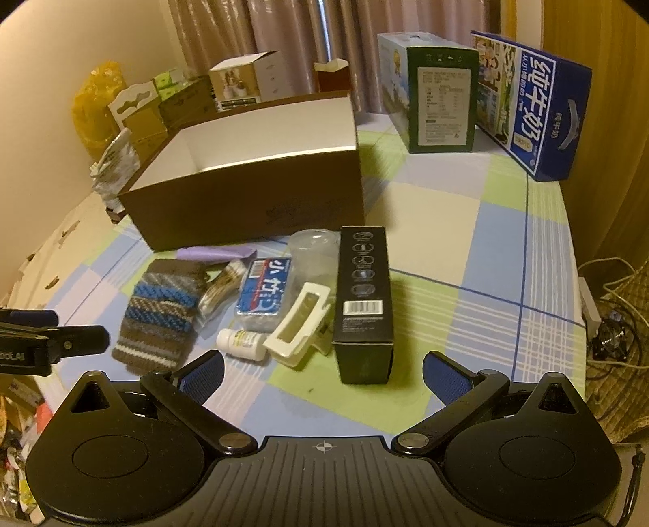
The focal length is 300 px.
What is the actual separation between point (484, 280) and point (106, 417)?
35.3 centimetres

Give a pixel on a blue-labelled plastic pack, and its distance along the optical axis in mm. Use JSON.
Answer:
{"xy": [263, 294], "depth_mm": 312}

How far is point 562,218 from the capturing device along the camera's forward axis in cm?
35.1

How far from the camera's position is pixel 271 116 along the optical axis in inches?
19.38

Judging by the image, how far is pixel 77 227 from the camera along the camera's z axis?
3.780 feet

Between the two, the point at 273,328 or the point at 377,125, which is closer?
the point at 273,328

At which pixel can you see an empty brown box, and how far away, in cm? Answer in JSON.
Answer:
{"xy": [243, 211], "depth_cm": 37.3}

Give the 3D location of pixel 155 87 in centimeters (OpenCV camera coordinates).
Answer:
(-89.6, -103.4, 119.2)

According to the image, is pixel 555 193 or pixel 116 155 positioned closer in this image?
pixel 555 193

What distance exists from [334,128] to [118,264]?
1.495ft

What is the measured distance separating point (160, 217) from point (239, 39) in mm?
1519

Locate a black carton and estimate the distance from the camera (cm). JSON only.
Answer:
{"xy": [364, 300], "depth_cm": 22.9}

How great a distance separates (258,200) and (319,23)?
1334 millimetres

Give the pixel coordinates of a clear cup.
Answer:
[314,251]

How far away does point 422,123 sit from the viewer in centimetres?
45.0

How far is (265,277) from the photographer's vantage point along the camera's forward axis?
1.074ft

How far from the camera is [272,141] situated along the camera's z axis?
1.748 feet

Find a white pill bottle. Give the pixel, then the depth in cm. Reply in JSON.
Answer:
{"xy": [241, 343], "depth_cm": 28.0}

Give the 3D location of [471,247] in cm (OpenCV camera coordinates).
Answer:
(18.4, -4.1, 34.5)

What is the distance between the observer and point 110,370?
0.303 metres

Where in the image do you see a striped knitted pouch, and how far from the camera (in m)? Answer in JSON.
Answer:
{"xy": [162, 314], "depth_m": 0.302}

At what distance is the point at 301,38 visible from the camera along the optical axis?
1167mm
